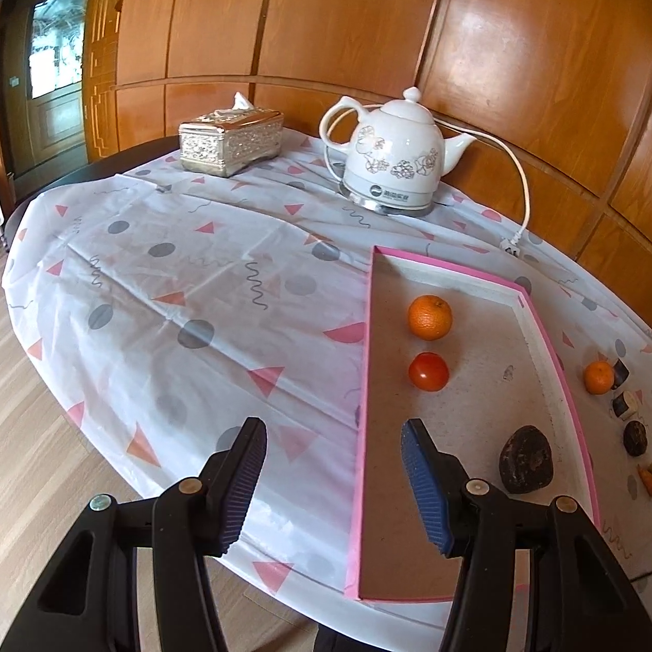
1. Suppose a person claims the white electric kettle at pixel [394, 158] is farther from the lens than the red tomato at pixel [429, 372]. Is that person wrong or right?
right
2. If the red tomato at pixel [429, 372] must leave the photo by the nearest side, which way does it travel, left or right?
right
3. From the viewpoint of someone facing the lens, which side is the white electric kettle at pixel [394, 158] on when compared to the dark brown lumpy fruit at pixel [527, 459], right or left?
right
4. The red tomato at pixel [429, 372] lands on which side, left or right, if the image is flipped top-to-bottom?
right
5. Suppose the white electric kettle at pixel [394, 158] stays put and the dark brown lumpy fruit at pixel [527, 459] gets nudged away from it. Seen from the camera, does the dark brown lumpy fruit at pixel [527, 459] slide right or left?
right
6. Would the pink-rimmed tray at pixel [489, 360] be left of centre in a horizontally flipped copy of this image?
yes
